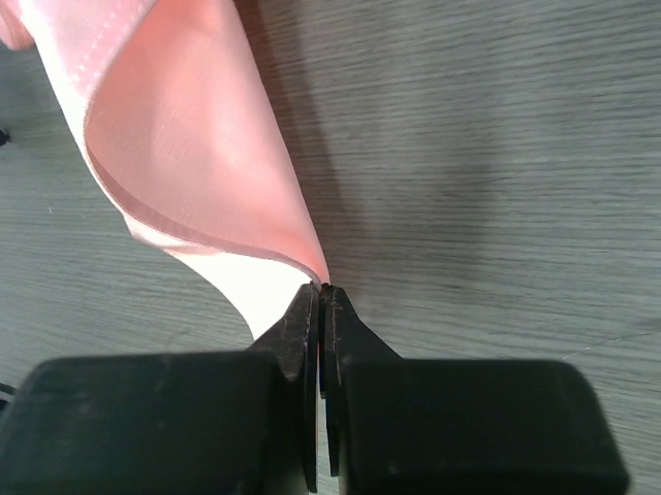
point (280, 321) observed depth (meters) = 0.106
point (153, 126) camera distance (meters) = 0.161
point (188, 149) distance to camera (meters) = 0.163
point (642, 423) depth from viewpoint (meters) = 0.145
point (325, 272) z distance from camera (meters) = 0.161
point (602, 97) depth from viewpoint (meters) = 0.124
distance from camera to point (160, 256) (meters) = 0.233
